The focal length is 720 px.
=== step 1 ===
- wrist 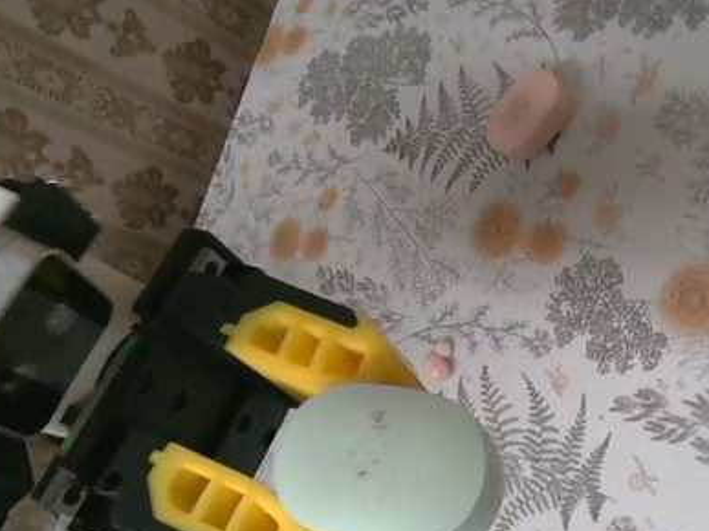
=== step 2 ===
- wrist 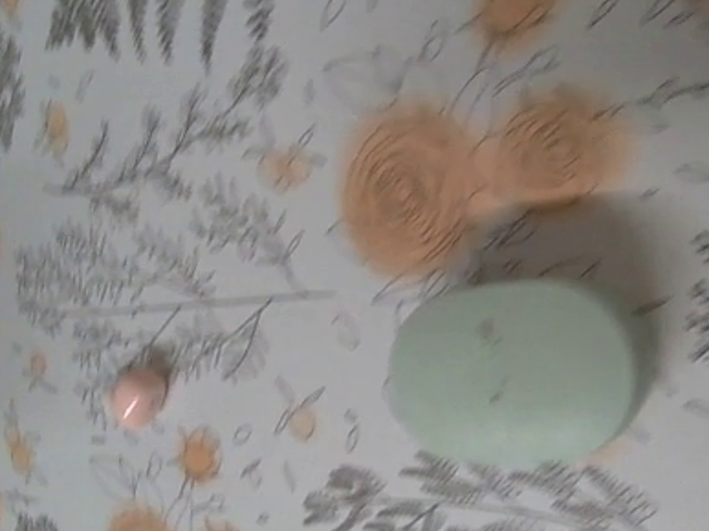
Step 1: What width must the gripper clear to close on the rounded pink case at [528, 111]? approx. 2.4 inches
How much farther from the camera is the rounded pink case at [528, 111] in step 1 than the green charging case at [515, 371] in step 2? 11.9 inches
